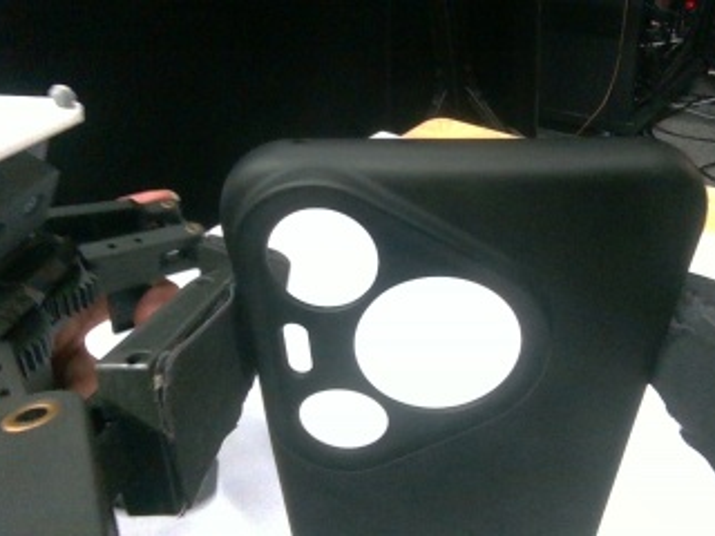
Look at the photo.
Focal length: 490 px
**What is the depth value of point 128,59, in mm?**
Its depth is about 916 mm.

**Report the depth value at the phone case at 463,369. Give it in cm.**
That's 8.4 cm.

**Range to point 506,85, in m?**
It's 1.439 m away.

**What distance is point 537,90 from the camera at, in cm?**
Approximately 140.6 cm.

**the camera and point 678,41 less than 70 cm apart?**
No.

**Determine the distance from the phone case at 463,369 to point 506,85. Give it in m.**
Roughly 1.534 m.

